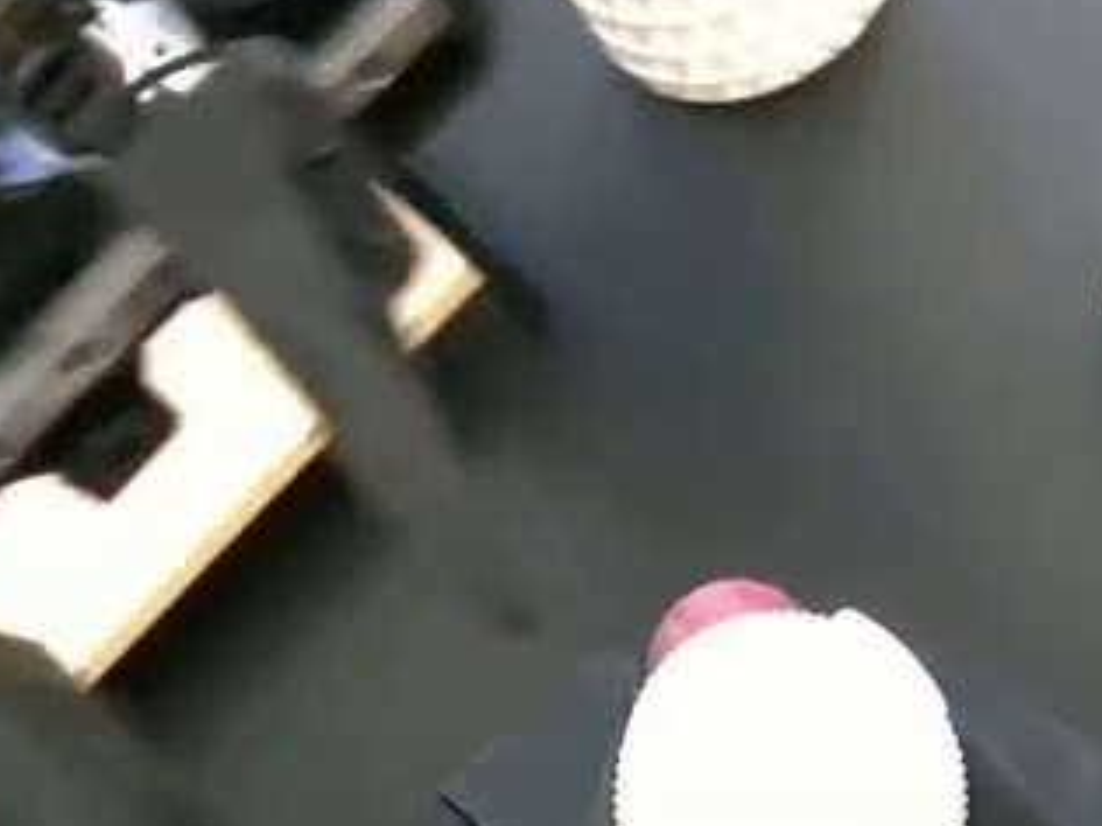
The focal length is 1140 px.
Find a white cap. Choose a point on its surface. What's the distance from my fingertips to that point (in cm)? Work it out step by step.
Where the fingertips would meet: pixel (793, 716), depth ~ 10.9 cm
White cap: pixel (785, 785), depth ~ 7.9 cm
Ahead = object depth - fingertip depth = 7.9 - 10.9 = -3.0 cm
Right of the fingertips ~ -0.3 cm
Down from the fingertips ~ 0.0 cm
Total distance = sqrt(ahead**2 + right**2 + down**2) = sqrt((-3.0)**2 + (-0.3)**2 + 0.0**2) = 3.0 cm
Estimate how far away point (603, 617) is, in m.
0.41
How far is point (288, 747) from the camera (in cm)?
44.6
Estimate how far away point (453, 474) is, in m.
0.14
